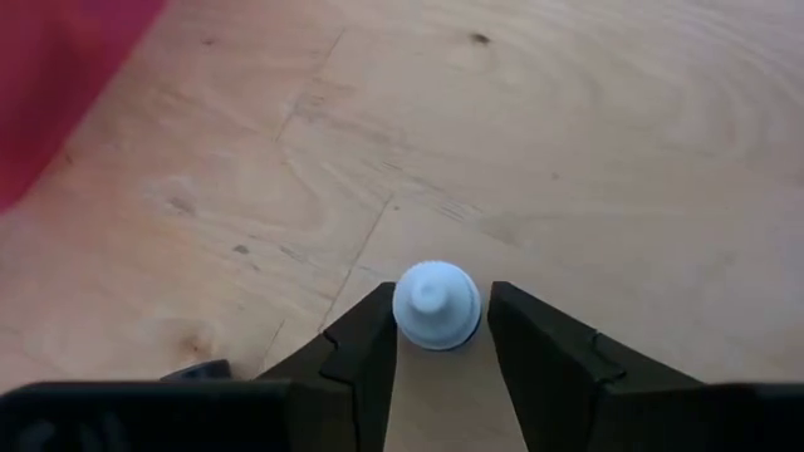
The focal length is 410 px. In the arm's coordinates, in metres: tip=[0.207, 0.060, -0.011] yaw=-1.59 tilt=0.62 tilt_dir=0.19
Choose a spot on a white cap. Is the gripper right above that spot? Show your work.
White cap: at (437, 303)
Spot straight below the gripper: (443, 296)
Error right in the image ≈ 0.000 m
Error up in the image ≈ -0.003 m
Image right, in the arm's axes = (cos(yaw), sin(yaw)) = (cos(-1.59), sin(-1.59)) = (-0.019, -1.000)
Image up, in the arm's axes = (-sin(yaw), cos(yaw)) = (1.000, -0.019)
Move = error right × image right + error up × image up = 0.000 × (-0.019, -1.000) + (-0.003) × (1.000, -0.019) = (-0.003, 0.000) m
Goal = tip + move = (0.207, 0.060) + (-0.003, 0.000) = (0.204, 0.060) m
Distance to move = √((-0.003)² + 0.000²) = 0.003 m
Lined up (within 0.02 m)? 0.003 < 0.02, so yes
